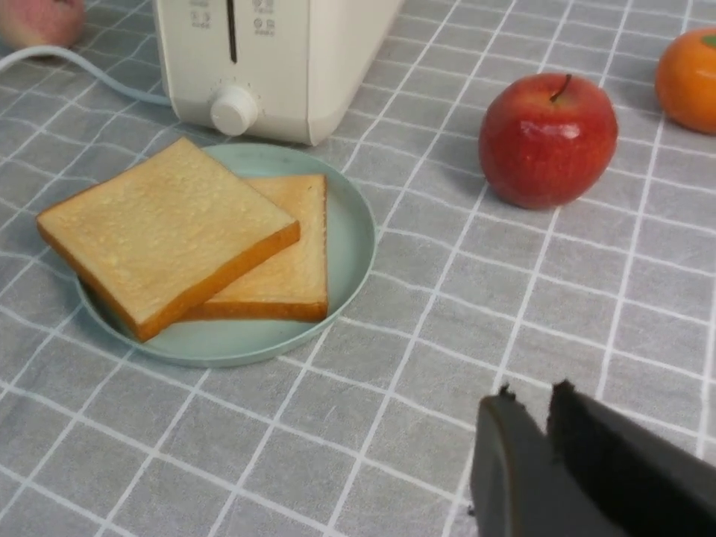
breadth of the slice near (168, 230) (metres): 0.116
